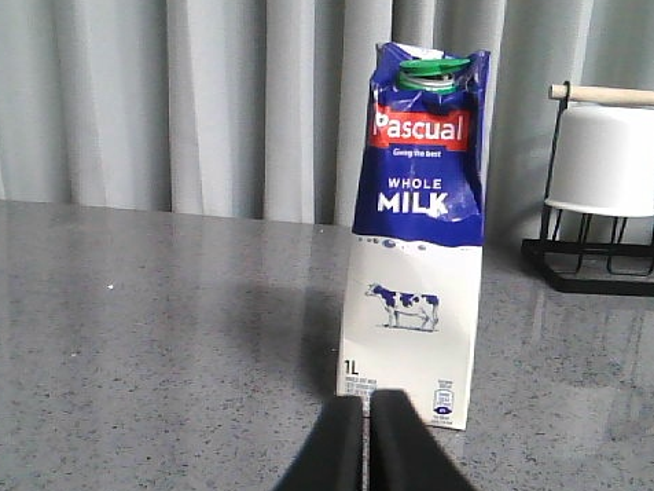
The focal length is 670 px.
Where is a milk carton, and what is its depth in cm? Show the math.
Pixel: (410, 321)
Endpoints: (353, 229), (482, 241)
Size in the image = sqrt((482 - 353)^2 + (241 - 229)^2) = 130 px
Physical size: about 6.6 cm
Distance = focal length * physical size / size in the image = 670 * 6.6 / 130 = 34.0 cm
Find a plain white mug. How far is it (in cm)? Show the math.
Pixel: (607, 162)
Endpoints: (621, 217), (632, 109)
Size in the image = sqrt((632 - 621)^2 + (217 - 109)^2) = 109 px
Physical size: about 9.0 cm
Distance = focal length * physical size / size in the image = 670 * 9.0 / 109 = 55.3 cm
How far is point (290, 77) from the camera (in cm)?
74.4
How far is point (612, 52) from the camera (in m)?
0.76
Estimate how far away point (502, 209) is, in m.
0.81
